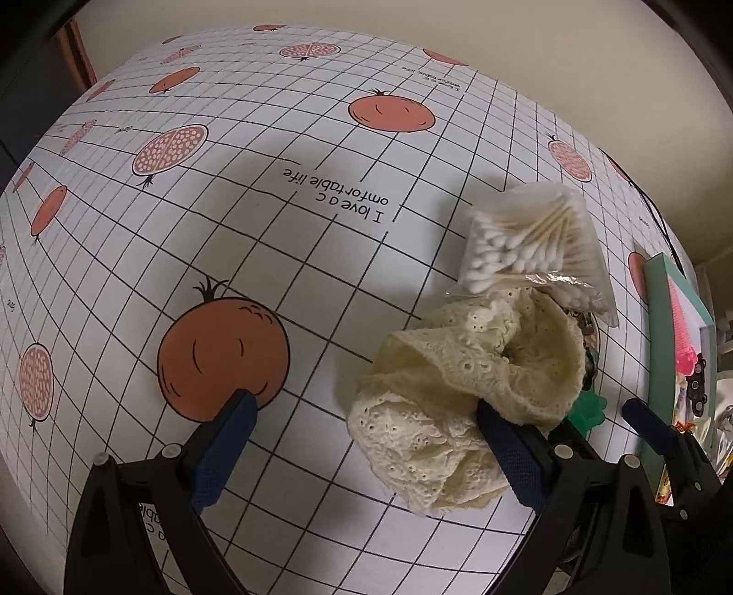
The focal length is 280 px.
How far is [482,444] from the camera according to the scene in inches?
3.70

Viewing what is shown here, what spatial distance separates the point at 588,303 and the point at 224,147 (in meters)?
0.239

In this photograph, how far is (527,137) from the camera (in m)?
0.202

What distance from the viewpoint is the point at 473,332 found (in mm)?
102

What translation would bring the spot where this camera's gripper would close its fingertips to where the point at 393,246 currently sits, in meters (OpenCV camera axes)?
(0.015, -0.071, 0.014)

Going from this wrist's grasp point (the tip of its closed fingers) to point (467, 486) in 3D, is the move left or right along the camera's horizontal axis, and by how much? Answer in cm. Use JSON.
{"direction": "right", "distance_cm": 4.2}

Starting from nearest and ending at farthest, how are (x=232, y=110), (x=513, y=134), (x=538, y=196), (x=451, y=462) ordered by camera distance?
(x=451, y=462)
(x=538, y=196)
(x=232, y=110)
(x=513, y=134)

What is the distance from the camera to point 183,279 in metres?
0.126

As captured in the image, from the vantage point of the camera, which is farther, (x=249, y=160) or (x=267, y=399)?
(x=249, y=160)

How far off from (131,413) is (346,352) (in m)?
0.121

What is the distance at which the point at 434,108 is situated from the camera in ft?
0.630

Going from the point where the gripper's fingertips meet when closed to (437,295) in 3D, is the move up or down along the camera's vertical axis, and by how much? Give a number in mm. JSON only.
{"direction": "up", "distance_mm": 45}

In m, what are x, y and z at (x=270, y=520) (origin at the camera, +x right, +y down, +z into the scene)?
(-0.044, 0.095, 0.099)

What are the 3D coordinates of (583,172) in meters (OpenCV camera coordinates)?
(0.234, -0.153, 0.204)

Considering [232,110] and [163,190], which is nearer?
[163,190]

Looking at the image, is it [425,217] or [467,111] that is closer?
[425,217]

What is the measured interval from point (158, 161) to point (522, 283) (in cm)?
25.2

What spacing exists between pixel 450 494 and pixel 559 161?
0.295 meters

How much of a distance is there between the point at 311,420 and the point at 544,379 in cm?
9.7

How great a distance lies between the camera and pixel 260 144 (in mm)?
158

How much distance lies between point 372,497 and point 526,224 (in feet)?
0.476

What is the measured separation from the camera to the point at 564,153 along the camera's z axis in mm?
207

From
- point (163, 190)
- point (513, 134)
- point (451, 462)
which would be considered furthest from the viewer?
point (513, 134)

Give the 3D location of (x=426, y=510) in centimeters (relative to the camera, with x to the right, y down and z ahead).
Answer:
(2.6, 8.2, 9.5)

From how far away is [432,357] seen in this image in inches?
3.51

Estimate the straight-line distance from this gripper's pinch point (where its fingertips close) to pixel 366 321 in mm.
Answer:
32

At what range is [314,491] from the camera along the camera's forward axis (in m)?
0.106
